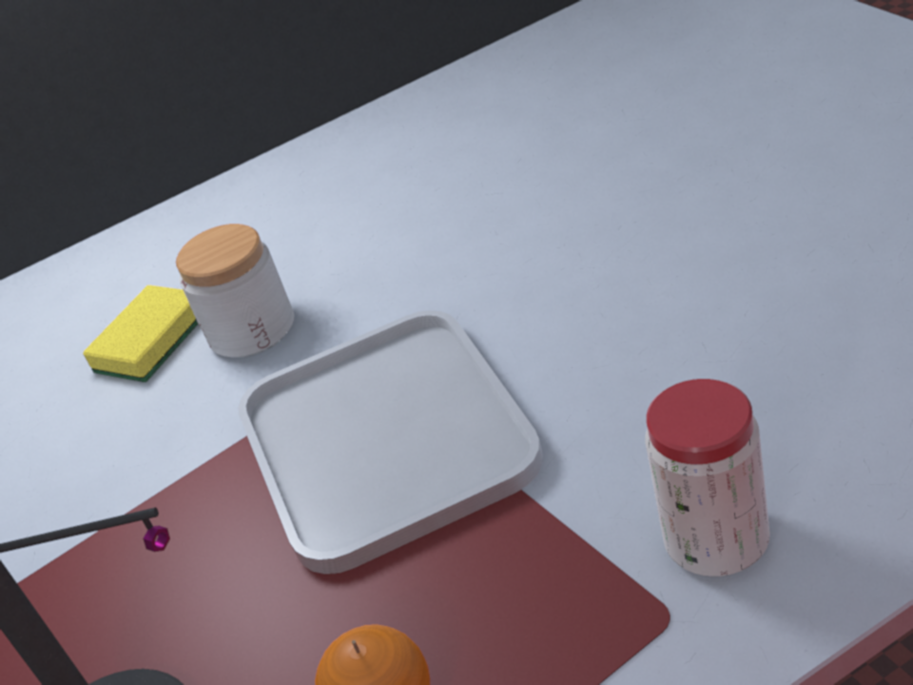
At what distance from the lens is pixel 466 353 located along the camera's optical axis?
1045 millimetres

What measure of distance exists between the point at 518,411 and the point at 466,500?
0.094m

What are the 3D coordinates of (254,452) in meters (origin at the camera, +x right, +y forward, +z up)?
(-0.164, 0.992, -0.089)

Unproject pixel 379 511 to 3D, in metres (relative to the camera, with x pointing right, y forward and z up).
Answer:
(-0.058, 0.927, -0.128)

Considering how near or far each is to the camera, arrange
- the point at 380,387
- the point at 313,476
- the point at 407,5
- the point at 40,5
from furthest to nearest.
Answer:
the point at 407,5
the point at 40,5
the point at 380,387
the point at 313,476

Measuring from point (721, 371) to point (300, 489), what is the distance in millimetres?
345

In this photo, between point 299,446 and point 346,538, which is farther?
point 299,446

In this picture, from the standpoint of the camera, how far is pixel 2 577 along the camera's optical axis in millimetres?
694

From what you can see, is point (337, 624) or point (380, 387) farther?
point (380, 387)

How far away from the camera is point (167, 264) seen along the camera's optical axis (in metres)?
1.279

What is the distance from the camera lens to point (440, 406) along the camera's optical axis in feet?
3.289

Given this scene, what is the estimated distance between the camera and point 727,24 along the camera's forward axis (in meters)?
1.402

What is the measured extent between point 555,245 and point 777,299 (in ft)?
0.734

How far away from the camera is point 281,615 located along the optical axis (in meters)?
0.874

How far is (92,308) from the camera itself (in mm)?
1247

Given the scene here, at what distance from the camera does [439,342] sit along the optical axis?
3.501 feet

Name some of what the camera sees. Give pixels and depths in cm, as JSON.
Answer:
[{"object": "jar", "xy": [708, 477], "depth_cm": 74.9}, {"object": "nut", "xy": [161, 539], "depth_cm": 67.7}]

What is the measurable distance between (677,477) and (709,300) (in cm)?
31.2
